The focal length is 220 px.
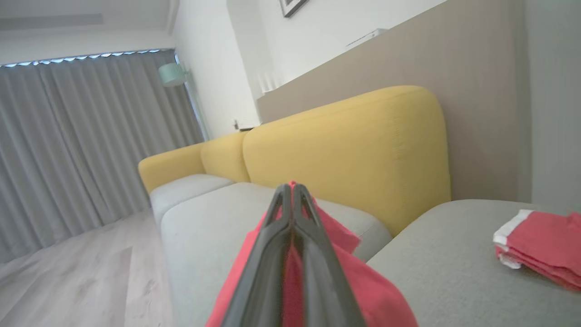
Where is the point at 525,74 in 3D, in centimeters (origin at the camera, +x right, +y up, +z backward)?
(64.7, 27.4, -57.9)

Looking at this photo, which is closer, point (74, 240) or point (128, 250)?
point (128, 250)

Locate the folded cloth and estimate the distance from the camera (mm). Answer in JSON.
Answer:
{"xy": [540, 245], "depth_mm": 285}

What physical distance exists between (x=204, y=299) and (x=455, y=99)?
0.896 meters

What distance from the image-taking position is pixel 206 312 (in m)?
0.428

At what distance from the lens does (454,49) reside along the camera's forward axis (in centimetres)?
64.9

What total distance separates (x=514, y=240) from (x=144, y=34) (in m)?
3.847

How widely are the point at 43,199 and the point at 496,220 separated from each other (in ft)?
12.510

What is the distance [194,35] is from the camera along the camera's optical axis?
7.499 ft

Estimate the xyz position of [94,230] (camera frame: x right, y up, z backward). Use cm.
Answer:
(-233.3, -67.6, -253.6)

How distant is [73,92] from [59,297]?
2.411 meters

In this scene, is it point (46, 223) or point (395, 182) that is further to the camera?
point (46, 223)

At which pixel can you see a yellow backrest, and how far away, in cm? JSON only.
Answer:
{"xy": [345, 145], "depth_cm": 73.6}

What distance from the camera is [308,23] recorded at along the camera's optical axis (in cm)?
139.3

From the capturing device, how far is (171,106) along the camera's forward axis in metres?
3.099

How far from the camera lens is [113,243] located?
195.4 cm

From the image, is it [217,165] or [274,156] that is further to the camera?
[217,165]

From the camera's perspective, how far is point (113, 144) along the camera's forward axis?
2754 mm

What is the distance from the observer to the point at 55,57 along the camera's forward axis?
2.339 m
